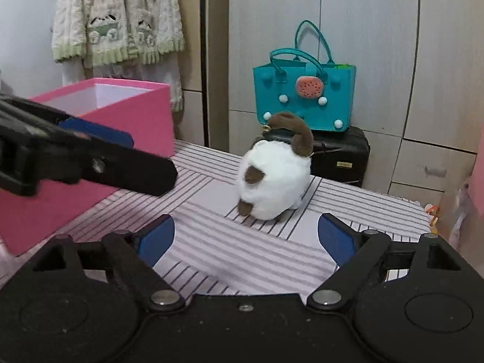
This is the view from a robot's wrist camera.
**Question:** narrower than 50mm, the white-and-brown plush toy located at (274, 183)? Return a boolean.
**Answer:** false

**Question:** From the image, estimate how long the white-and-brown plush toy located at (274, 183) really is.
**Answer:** 111mm

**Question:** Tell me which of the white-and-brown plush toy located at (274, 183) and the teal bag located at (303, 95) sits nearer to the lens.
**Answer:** the white-and-brown plush toy

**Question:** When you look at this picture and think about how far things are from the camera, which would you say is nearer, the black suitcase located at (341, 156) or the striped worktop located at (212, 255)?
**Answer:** the striped worktop

